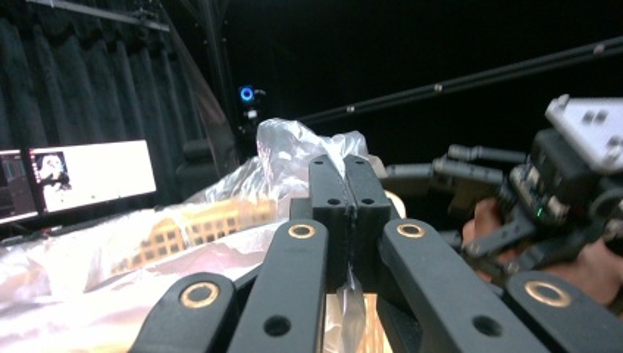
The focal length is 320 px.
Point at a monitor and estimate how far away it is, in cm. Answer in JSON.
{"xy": [87, 174], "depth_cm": 182.2}
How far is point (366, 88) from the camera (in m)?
1.18
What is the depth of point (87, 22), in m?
2.07
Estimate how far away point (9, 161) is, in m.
1.56
